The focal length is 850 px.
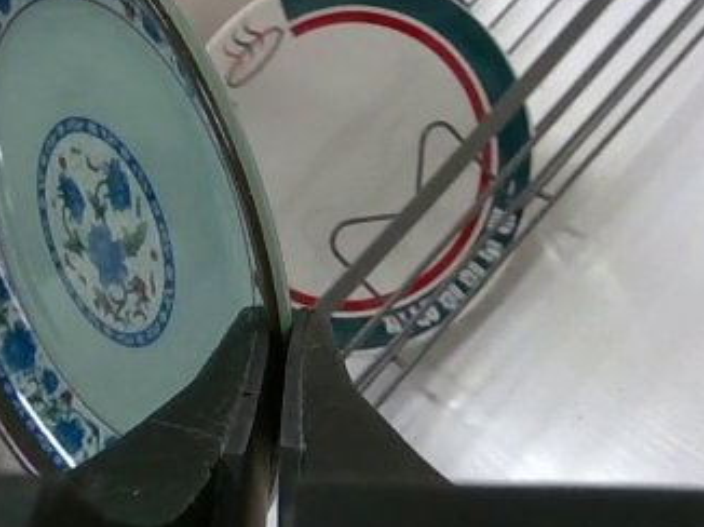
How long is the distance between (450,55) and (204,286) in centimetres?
27.1

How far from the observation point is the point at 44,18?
16.8 centimetres

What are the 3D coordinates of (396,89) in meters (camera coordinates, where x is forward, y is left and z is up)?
(0.400, -0.021, 0.083)

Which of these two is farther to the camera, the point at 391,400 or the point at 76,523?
the point at 391,400

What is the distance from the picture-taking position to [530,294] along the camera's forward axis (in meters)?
0.42

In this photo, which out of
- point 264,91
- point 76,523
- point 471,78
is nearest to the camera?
point 76,523

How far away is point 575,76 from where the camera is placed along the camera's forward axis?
0.49 meters

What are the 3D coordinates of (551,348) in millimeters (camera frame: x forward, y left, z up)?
(400, -92, -39)

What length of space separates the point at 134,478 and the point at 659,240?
0.37 meters

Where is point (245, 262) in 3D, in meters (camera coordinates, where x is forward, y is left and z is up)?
(0.151, 0.019, 0.000)

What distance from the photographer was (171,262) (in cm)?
17.0

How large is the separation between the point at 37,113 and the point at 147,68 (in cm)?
4.6

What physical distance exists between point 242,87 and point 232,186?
24.4 cm

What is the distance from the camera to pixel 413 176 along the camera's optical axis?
40.9 cm

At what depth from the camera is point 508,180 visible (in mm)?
421

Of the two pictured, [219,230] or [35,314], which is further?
[35,314]

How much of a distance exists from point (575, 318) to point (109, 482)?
0.35m

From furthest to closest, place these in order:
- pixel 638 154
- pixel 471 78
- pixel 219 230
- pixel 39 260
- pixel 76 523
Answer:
pixel 638 154
pixel 471 78
pixel 39 260
pixel 219 230
pixel 76 523

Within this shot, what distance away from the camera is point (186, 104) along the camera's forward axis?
0.484 ft

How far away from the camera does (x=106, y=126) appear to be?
0.17 m

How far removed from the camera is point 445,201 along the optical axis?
1.376 ft

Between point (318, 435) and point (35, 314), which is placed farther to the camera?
point (35, 314)

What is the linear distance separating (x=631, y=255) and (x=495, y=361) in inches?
3.20
